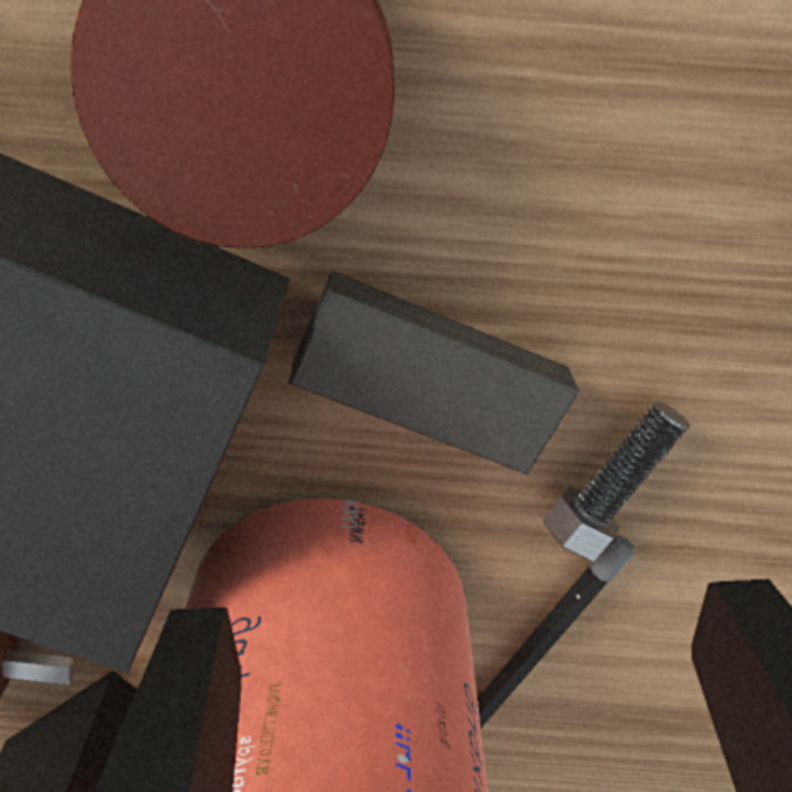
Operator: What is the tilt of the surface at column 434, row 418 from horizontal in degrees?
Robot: approx. 0°
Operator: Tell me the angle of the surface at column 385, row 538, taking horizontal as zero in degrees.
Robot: approx. 90°
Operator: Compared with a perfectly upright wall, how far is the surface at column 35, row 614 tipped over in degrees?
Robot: approx. 90°
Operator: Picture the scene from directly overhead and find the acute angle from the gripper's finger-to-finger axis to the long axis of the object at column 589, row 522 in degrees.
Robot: approx. 58°
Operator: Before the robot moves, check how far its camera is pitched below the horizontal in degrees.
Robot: approx. 62°
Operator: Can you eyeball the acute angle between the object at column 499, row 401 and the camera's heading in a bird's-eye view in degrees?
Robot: approx. 65°
